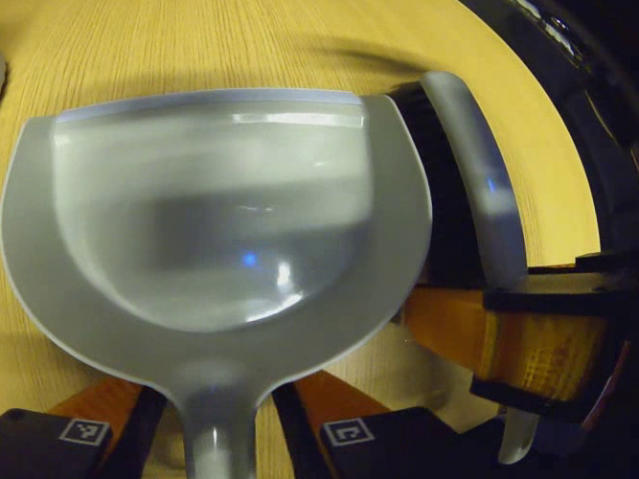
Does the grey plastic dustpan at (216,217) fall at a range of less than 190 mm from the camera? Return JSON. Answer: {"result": true}
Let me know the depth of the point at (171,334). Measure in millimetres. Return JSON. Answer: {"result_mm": 116}
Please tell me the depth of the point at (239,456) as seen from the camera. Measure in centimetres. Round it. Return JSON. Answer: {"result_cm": 8}
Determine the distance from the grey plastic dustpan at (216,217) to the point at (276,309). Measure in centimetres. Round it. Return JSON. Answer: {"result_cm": 6}
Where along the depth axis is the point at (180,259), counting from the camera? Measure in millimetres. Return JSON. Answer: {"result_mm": 126}
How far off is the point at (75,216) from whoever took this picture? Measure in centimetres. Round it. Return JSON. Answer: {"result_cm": 11}
